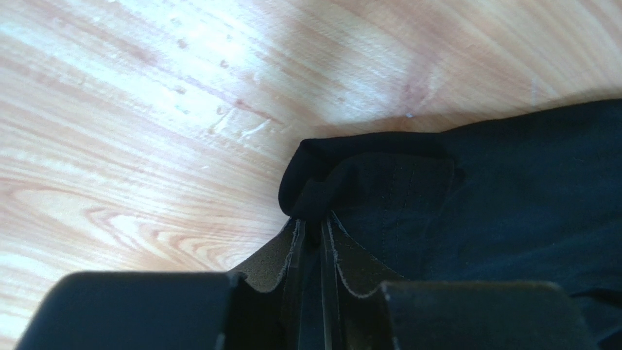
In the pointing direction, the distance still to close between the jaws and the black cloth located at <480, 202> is 0.9cm.
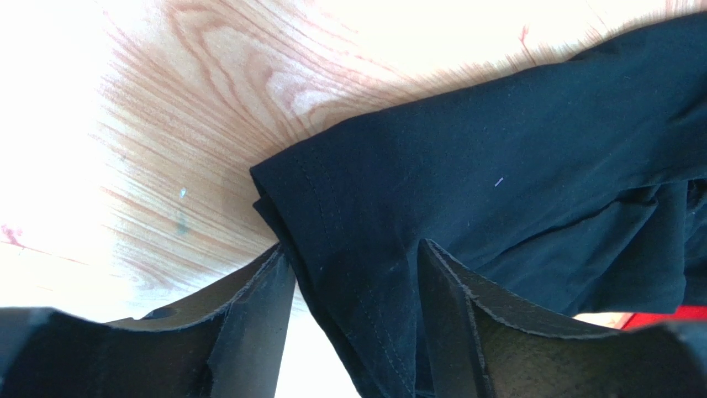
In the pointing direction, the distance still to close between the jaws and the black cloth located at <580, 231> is 6.9cm.
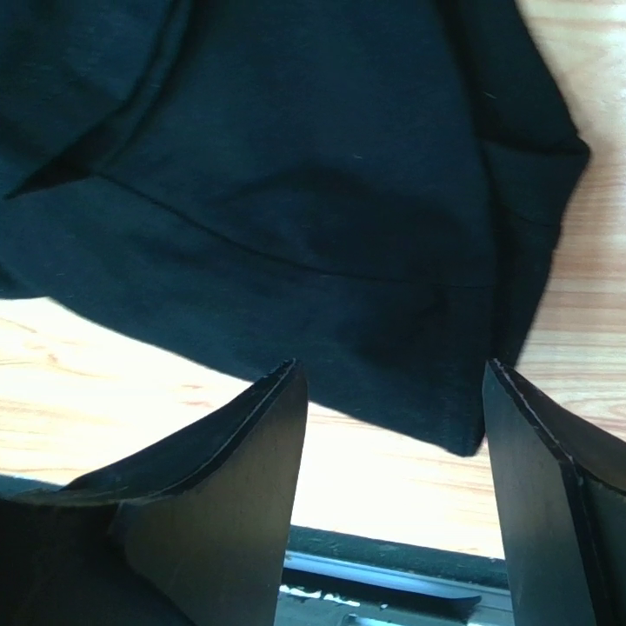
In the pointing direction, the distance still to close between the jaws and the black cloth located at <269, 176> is 6.2cm.
